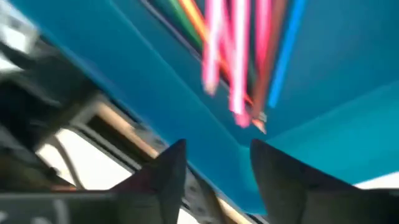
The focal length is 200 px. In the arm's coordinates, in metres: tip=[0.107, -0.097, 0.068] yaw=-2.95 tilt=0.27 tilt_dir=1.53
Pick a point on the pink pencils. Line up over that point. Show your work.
Pink pencils: pixel (237, 56)
Going straight down, the gripper lands at: (218, 81)
Error right in the image ≈ 0.013 m
Error up in the image ≈ 0.029 m
Image right, in the arm's axes = (cos(yaw), sin(yaw)) = (cos(-2.95), sin(-2.95)) = (-0.982, -0.190)
Image up, in the arm's axes = (-sin(yaw), cos(yaw)) = (0.190, -0.982)
Move = error right * image right + error up * image up = 0.013 * (-0.982, -0.190) + 0.029 * (0.190, -0.982) = (-0.007, -0.031) m
Goal = tip + move = (0.107, -0.097) + (-0.007, -0.031) = (0.100, -0.128) m
Distance to move = sqrt((-0.007)^2 + (-0.031)^2) = 0.032 m
Lined up to begin with (within 0.02 m)? 0.032 >= 0.02, so no
